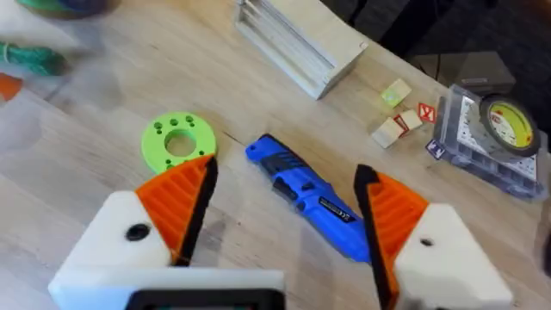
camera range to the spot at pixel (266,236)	38.7 centimetres
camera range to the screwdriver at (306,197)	38.0 centimetres
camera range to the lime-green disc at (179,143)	39.9 centimetres
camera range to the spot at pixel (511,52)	222.2 centimetres
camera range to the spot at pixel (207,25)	49.0 centimetres
